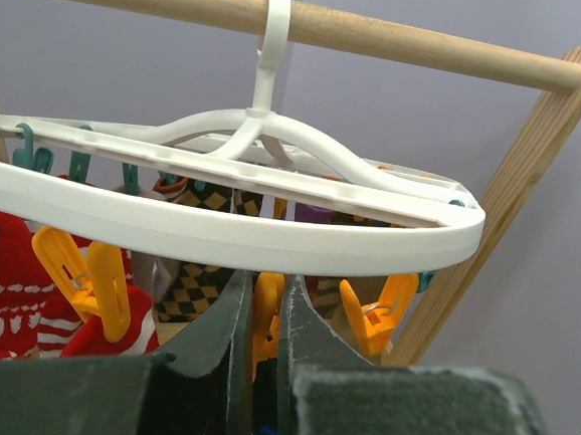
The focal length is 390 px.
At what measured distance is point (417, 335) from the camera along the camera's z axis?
0.589 metres

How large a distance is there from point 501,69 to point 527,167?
0.131m

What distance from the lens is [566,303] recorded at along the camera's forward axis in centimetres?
55.6

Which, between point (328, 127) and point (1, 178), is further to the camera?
point (328, 127)

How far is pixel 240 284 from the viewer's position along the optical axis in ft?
0.422

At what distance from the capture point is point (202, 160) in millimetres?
263

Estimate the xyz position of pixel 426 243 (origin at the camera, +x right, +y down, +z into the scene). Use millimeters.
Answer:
(61, 12, 175)

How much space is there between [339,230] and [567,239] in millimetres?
526

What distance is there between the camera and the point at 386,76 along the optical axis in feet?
2.175

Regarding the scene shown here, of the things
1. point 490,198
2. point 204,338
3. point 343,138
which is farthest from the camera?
point 343,138

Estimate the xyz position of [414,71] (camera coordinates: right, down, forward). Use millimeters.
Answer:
(199, -234, 623)

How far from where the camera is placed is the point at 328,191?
23.8cm

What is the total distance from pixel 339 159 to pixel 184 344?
8.67 inches

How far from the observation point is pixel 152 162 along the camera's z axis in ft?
0.883

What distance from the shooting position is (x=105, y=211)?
14.7 centimetres

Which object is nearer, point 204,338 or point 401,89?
point 204,338

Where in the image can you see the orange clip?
(264, 335)

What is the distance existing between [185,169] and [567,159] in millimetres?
502
